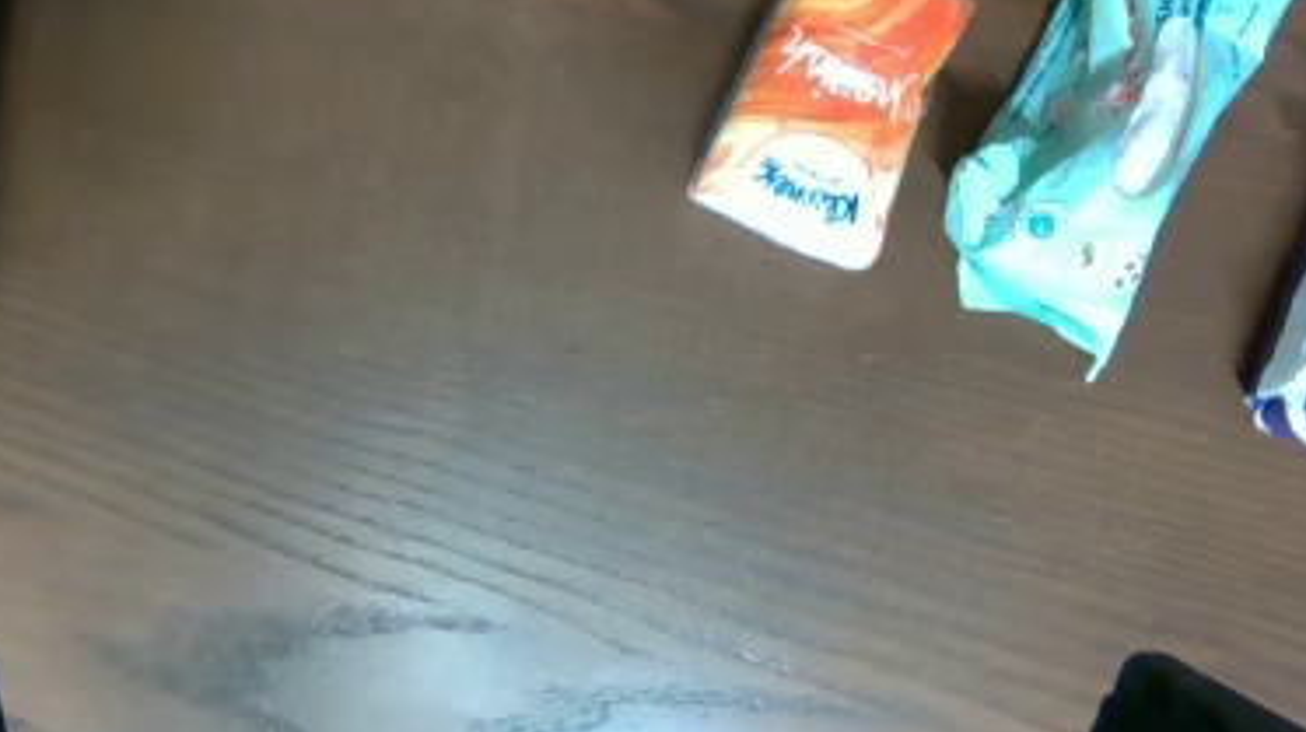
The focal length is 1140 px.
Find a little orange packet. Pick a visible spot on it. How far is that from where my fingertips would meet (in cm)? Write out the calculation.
Where the fingertips would meet: pixel (533, 716), depth ≈ 9.5 cm
Little orange packet: pixel (803, 166), depth ≈ 28.6 cm
Forward = object depth − fingertip depth = 28.6 − 9.5 = 19.1 cm
Right of the fingertips ≈ 6.6 cm
Down from the fingertips ≈ -7.1 cm
Distance = √(forward² + right² + down²) = √(19.1² + 6.6² + (-7.1)²) = 21.4 cm
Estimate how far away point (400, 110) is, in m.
0.331
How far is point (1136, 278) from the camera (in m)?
0.282
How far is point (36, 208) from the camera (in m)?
0.342
